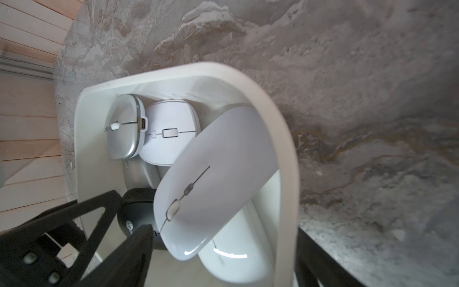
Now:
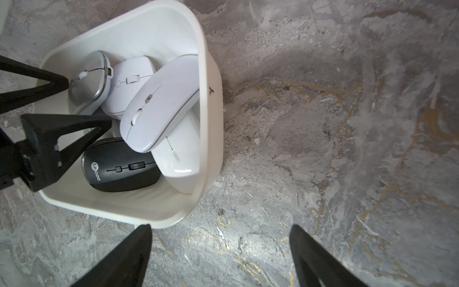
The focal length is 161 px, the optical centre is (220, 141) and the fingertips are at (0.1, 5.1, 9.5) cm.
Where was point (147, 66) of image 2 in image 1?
[187, 117]
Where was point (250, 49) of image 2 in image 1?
[365, 69]
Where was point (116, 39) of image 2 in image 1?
[150, 86]
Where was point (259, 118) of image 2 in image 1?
[401, 194]
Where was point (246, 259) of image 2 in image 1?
out of view
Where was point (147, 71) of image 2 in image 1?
[187, 125]
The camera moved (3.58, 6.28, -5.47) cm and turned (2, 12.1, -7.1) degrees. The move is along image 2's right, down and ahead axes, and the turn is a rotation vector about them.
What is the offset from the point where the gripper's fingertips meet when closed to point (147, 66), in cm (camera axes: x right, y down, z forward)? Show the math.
In image 1: (187, 117)
Lens distortion: small
Corrected for the turn = (187, 117) rotated by (-2, -12.1, 7.1) degrees = (153, 115)
Disparity in y = 115 - 66 = 49 px
Pixels from centre = 115 - 141 = -26 px
Depth = (focal length * move down - pixels from centre * move ahead) / disparity = (161 * 6.28 - (-26) * (-5.47)) / 49 = (1011.08 - 142.22) / 49 = 868.86 / 49 = 17.7 cm
Right of the camera ~ -8.0 cm
Down from the camera ~ -7.7 cm
From the fingertips = (right, down, depth) - fingertips = (-8.0, -7.7, 17.7) - (0.1, 5.1, 9.5) = (-8.1, -12.8, 8.2) cm
Between the fingers? no
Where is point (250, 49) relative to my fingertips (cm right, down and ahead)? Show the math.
In image 1: (365, 69)
Lens distortion: small
Corrected for the turn = (365, 69) rotated by (-2, -12.1, 7.1) degrees = (317, 99)
Disparity in x = 317 - 250 = 67 px
Pixels from centre = 317 - 220 = 97 px
Depth = (focal length * move right - pixels from centre * move ahead) / disparity = (161 * 3.58 - 97 * (-5.47)) / 67 = (576.38 - (-530.59)) / 67 = 1106.97 / 67 = 16.5 cm
Right of the camera ~ 3.1 cm
Down from the camera ~ -8.8 cm
From the fingertips = (right, down, depth) - fingertips = (3.1, -8.8, 16.5) - (0.1, 5.1, 9.5) = (3.0, -13.9, 7.0) cm
Between the fingers? no
